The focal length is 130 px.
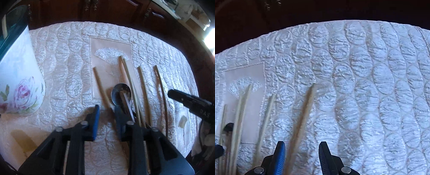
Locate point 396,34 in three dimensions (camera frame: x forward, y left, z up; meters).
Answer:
(0.191, -0.133, 0.099)

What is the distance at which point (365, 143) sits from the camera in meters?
0.130

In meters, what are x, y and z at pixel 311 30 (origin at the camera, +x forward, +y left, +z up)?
(0.208, 0.015, 0.097)

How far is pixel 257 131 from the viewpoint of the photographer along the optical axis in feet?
0.502

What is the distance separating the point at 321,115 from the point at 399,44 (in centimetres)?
17.5

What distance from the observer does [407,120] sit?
0.138 metres

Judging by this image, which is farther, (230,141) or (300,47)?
(300,47)

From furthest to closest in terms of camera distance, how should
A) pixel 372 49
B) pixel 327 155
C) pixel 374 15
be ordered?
1. pixel 374 15
2. pixel 372 49
3. pixel 327 155

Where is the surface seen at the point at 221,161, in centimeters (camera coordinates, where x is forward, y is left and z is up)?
(12.9, 15.4, -10.9)

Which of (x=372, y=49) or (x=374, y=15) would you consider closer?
(x=372, y=49)

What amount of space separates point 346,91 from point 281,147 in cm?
11.1

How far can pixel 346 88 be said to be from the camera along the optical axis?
17.6 centimetres

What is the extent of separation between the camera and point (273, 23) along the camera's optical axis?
0.578 m

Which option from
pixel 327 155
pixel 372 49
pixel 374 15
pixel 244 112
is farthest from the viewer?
pixel 374 15

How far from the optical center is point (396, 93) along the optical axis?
162mm

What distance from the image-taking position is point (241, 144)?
14.4 cm

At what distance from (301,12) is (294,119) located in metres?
0.574

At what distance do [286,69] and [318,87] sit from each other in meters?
0.064

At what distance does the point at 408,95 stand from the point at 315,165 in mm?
156

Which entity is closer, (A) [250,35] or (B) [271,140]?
(B) [271,140]

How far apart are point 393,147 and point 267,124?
16.2 cm

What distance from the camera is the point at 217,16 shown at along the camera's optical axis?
440 millimetres

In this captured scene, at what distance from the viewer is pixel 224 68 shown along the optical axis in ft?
0.738
